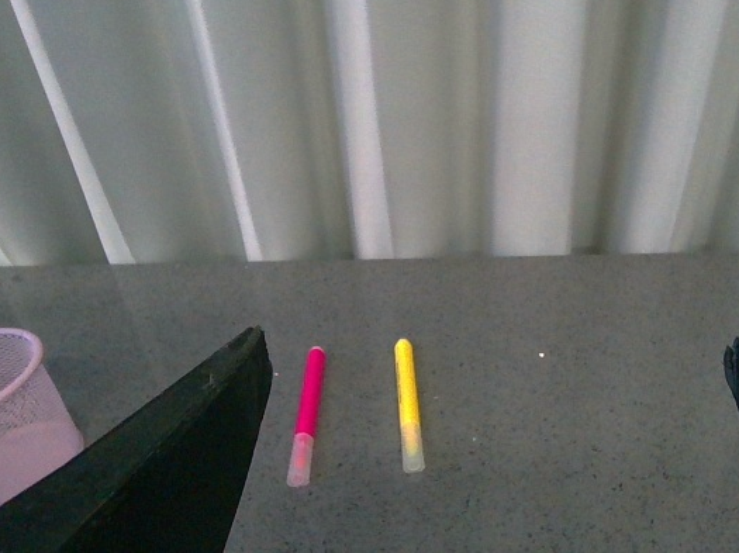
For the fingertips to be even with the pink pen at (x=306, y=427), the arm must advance 222 mm.
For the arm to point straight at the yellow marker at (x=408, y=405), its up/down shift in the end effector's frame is 286 mm down.
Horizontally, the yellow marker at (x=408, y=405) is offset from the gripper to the left.
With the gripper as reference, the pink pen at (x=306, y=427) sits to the left.
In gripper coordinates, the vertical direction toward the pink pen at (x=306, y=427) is down.
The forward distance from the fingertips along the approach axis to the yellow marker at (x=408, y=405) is 242 mm.
